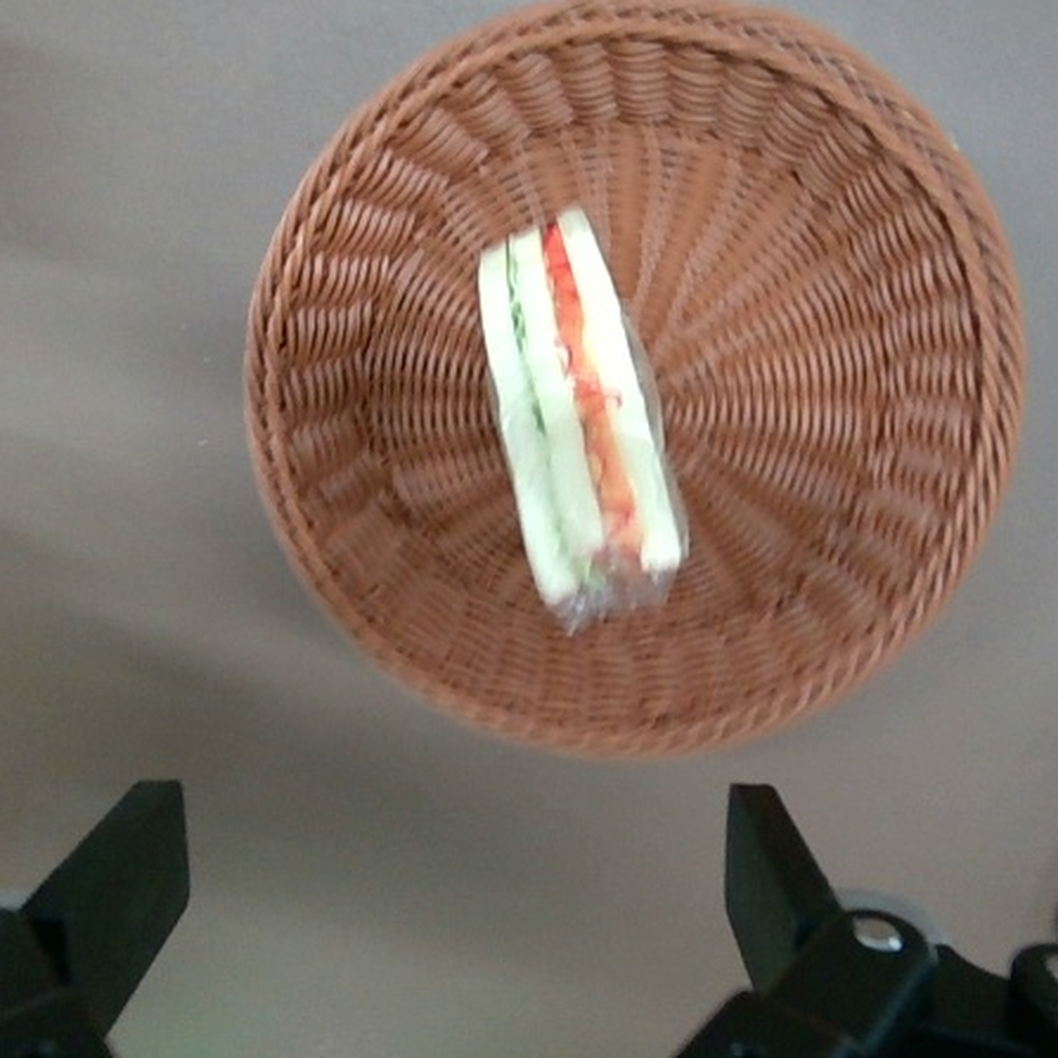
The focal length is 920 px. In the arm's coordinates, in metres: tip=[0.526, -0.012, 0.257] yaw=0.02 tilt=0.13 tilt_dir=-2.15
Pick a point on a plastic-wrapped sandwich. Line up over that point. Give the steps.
Plastic-wrapped sandwich: at (597, 500)
Spot straight below the gripper: (522, 547)
Error right in the picture ≈ 0.023 m
Error up in the picture ≈ 0.017 m
Picture right, in the arm's axes = (cos(yaw), sin(yaw)) = (cos(0.02), sin(0.02)) = (1.000, 0.020)
Picture up, in the arm's axes = (-sin(yaw), cos(yaw)) = (-0.020, 1.000)
Move = error right × picture right + error up × picture up = 0.023 × (1.000, 0.020) + 0.017 × (-0.020, 1.000) = (0.023, 0.017) m
New position = tip + move = (0.526, -0.012) + (0.023, 0.017) = (0.549, 0.005) m
Length of the move = √(0.023² + 0.017²) = 0.029 m
Lined up to begin with (within 0.02 m)? 0.029 ≥ 0.02, so no
